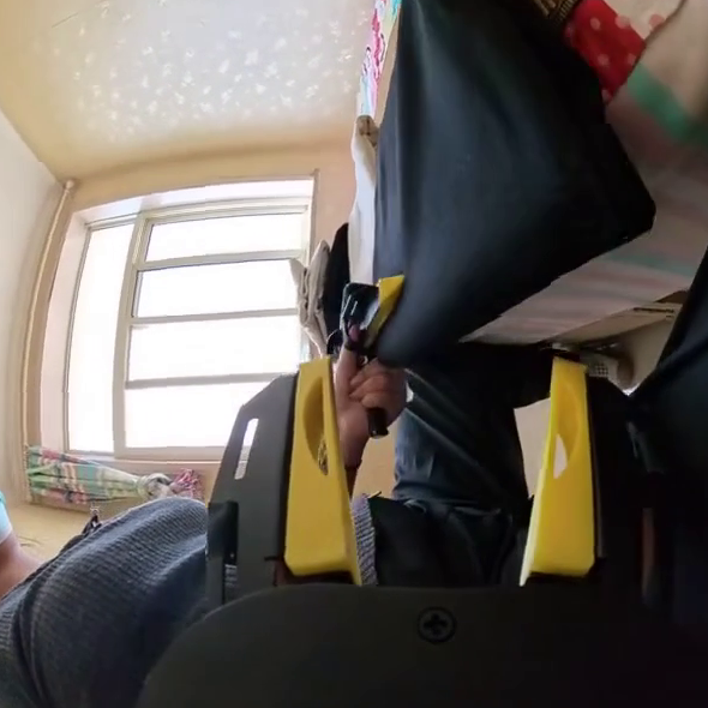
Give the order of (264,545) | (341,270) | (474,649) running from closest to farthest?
(474,649) → (264,545) → (341,270)

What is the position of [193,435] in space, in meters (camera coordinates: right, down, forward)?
(-0.979, 0.464, 1.906)

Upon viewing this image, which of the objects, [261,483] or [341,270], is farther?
[341,270]

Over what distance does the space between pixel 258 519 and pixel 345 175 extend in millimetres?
2191

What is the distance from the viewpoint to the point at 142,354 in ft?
6.558

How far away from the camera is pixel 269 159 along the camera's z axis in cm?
198.4

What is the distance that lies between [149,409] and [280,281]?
1.150 meters

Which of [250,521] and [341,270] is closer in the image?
[250,521]

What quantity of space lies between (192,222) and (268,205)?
554mm

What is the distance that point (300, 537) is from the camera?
0.066 m

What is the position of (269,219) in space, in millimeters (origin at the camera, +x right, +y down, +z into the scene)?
(-588, -882, 2140)

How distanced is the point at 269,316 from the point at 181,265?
736 mm

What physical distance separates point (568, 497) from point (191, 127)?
96.18 inches

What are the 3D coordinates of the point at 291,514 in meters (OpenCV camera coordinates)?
(-0.015, 0.035, 0.071)

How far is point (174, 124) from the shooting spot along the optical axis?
5.506 ft

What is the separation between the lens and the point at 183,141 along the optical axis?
1826 mm

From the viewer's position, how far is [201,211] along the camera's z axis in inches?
83.66

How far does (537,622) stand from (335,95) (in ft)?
6.888

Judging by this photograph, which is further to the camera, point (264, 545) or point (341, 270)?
point (341, 270)

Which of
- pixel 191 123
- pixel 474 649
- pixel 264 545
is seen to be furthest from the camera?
pixel 191 123

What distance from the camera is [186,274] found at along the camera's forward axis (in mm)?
2070

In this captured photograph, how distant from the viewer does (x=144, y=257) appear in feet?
6.900

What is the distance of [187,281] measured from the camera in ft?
6.759
